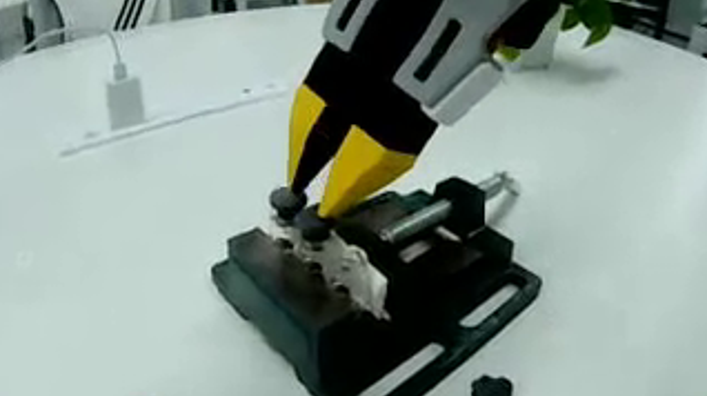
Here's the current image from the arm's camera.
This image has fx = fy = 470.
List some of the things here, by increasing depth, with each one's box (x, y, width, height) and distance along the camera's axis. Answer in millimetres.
silver metal part: [267, 220, 122, 98]; 207 mm
black knob: [296, 209, 35, 36]; 207 mm
black knob: [269, 187, 38, 35]; 216 mm
silver metal part: [380, 171, 134, 74]; 262 mm

